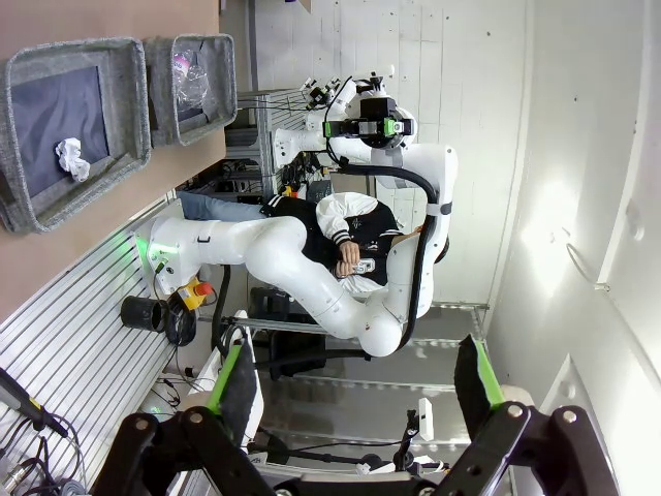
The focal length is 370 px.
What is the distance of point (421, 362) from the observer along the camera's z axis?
3.777m

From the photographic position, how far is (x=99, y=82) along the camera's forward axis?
0.482 meters

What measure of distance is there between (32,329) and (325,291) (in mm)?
644

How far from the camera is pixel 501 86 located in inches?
117.88

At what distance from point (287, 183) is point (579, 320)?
2.189m

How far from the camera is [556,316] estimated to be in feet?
8.399

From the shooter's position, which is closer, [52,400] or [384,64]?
[52,400]

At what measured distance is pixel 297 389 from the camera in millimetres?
3481

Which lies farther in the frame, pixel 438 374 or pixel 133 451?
pixel 438 374

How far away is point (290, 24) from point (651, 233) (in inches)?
126.93

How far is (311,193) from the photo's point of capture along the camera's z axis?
8.817ft

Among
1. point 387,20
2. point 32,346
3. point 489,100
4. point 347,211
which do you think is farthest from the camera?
point 489,100

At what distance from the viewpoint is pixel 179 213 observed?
3.367 feet

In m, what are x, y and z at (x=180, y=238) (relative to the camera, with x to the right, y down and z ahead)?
(-0.392, -0.040, 0.901)

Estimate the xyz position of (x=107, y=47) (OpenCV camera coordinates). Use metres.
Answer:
(-0.348, -0.318, 0.438)

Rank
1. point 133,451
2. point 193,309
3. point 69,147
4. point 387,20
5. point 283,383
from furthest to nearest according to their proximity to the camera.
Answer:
point 283,383 > point 387,20 > point 193,309 > point 69,147 > point 133,451

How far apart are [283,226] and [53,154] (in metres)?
0.548

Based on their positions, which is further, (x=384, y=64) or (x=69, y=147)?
(x=384, y=64)

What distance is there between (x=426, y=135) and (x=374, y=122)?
3003mm

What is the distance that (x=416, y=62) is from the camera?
9.886 feet

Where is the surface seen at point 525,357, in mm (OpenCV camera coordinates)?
(1767, 954, 3072)

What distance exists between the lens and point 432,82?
3.086 m

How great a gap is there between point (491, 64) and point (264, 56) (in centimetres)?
210.0
